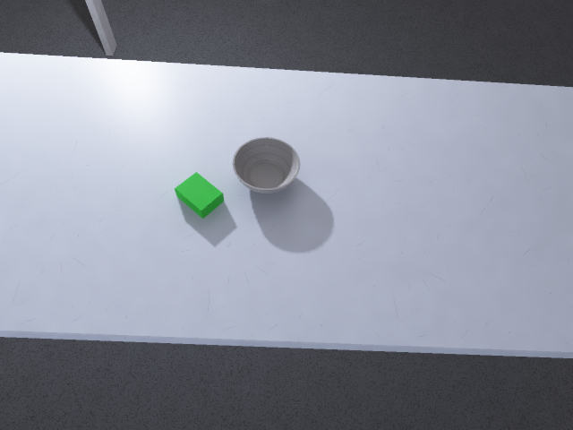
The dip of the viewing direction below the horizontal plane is 58°.
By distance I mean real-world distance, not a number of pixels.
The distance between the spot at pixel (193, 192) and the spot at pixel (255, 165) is 4.9 in.
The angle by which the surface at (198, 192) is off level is 0°.
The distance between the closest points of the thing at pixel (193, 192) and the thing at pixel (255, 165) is 1.3 in.
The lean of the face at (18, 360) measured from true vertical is 90°.
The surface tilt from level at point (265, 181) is 0°.
